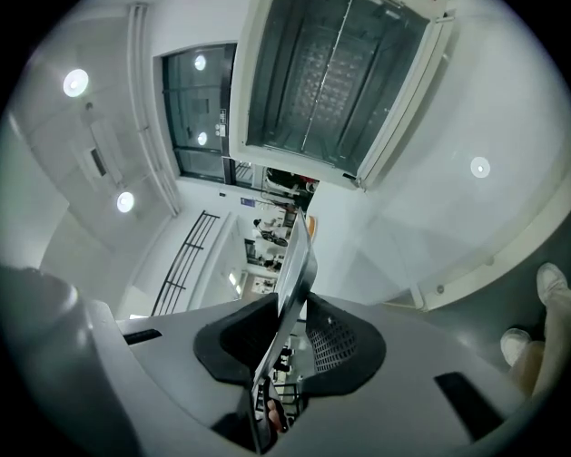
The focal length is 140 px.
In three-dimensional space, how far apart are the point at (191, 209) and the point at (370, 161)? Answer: 554.9 centimetres
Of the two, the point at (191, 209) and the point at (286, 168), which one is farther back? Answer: the point at (191, 209)
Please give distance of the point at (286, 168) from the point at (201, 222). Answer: 483.9 centimetres
